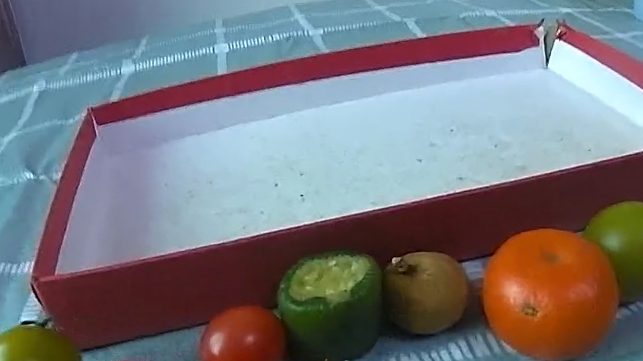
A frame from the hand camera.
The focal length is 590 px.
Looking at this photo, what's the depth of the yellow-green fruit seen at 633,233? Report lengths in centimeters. The depth is 18.4 cm.
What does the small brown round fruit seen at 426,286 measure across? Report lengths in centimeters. It's about 2.8 cm across.
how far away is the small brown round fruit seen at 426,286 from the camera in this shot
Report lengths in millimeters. About 186 mm from the camera.
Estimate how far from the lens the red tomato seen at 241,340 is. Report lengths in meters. Somewhere near 0.177 m.
